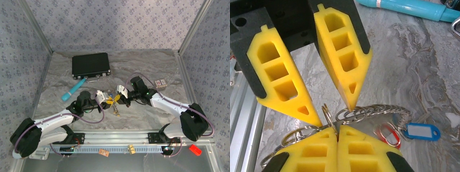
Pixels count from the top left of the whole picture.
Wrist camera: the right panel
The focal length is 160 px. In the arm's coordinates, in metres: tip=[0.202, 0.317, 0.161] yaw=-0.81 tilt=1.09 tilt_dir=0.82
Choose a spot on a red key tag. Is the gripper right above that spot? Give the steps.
Red key tag: at (390, 134)
Spot straight below the gripper: (350, 167)
Offset right in the picture ≈ 0.060 m
Offset up in the picture ≈ 0.041 m
Picture right, in the arm's axes = (cos(yaw), sin(yaw)) = (cos(-0.81), sin(-0.81)) = (0.689, -0.724)
Picture up, in the arm's axes = (-sin(yaw), cos(yaw)) = (0.724, 0.689)
Move = offset right × picture right + offset up × picture up = 0.060 × (0.689, -0.724) + 0.041 × (0.724, 0.689) = (0.071, -0.015) m
Target = tip + move = (0.202, 0.317) + (0.071, -0.015) = (0.273, 0.302) m
Length of the move = √(0.071² + (-0.015)²) = 0.073 m
Lined up (within 0.02 m)? 0.073 ≥ 0.02, so no
